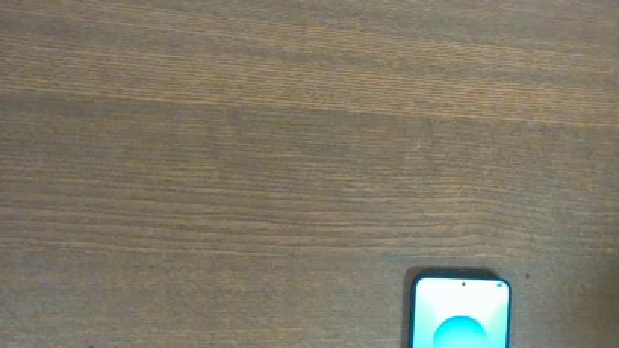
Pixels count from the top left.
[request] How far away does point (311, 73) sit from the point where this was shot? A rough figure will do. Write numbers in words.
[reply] thirty-seven centimetres
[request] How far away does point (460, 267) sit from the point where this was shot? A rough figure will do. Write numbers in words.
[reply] thirty-six centimetres
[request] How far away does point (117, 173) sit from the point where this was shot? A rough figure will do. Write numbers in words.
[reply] thirty-five centimetres
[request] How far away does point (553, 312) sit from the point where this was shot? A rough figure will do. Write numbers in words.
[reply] thirty-six centimetres
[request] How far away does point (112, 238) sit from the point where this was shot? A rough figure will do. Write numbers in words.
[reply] thirty-five centimetres
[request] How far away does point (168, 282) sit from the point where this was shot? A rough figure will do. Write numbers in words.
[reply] thirty-four centimetres
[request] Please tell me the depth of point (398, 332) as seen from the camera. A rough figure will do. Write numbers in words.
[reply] thirty-five centimetres
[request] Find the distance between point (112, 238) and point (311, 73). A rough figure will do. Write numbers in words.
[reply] eighteen centimetres
